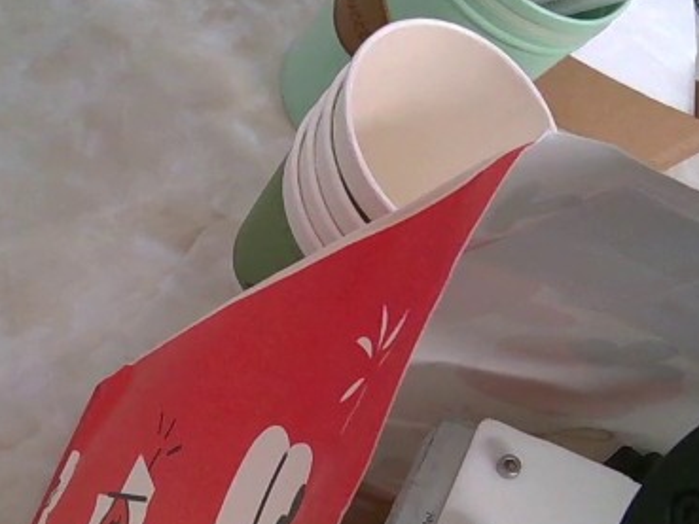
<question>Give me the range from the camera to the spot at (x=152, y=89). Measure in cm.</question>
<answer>Close to 38.5 centimetres.</answer>
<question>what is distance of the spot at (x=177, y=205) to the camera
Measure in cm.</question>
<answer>That's 37.1 centimetres.</answer>
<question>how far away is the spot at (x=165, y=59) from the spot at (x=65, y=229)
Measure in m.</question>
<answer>Roughly 0.112 metres.</answer>
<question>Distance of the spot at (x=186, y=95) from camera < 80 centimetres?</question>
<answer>yes</answer>
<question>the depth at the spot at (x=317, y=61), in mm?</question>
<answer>That's 387 millimetres.</answer>
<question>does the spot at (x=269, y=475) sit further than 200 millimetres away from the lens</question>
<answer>no</answer>
